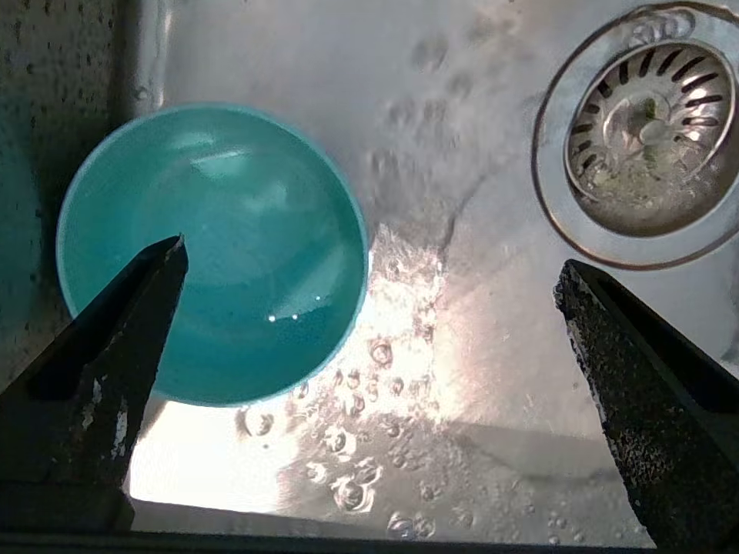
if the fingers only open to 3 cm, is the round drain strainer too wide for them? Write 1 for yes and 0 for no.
1

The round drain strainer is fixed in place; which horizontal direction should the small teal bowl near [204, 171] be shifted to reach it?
right

